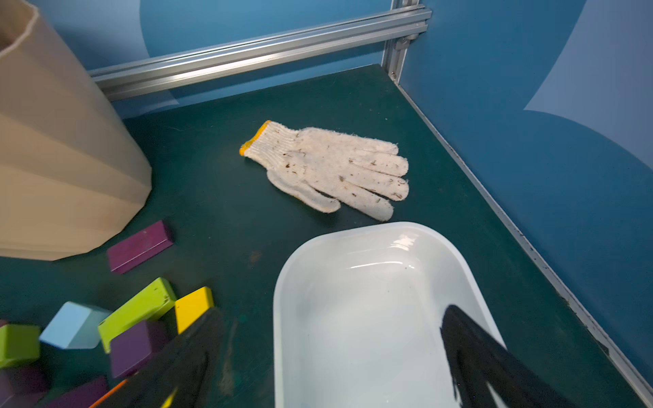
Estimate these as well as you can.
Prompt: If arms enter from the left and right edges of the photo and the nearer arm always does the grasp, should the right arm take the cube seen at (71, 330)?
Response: no

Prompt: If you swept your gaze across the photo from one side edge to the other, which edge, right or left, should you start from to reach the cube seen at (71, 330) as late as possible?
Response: right

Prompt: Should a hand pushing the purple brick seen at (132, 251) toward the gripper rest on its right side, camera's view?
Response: no

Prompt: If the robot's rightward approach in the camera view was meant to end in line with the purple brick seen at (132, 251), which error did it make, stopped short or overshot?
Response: overshot

